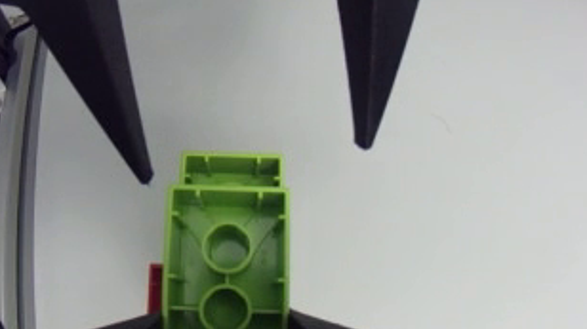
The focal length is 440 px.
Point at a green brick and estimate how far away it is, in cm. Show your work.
Pixel: (223, 251)
Opposite edges: (164, 292), (286, 294)
Size in the image = sqrt((286 - 164)**2 + (294 - 292)**2) = 122 px
True size ~ 3.3 cm
Depth = focal length * true size / size in the image = 440 * 3.3 / 122 = 11.9 cm
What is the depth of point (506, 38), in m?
0.329
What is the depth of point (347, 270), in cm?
26.2
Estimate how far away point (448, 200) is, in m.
0.273
